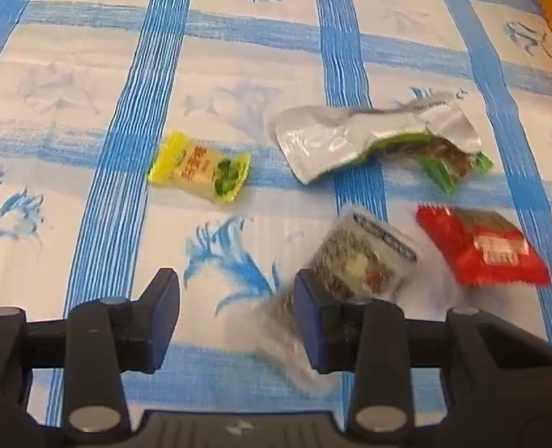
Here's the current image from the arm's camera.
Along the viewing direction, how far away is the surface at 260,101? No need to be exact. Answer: 28 centimetres
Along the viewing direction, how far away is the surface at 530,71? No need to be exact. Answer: 34 centimetres
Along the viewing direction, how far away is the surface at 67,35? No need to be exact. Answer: 28 centimetres
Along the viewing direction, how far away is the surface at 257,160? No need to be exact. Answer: 26 centimetres
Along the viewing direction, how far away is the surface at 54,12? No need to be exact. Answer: 29 centimetres
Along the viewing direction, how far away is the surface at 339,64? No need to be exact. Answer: 31 centimetres
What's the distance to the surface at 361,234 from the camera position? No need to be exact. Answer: 22 centimetres
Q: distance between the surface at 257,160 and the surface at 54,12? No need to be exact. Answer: 18 centimetres
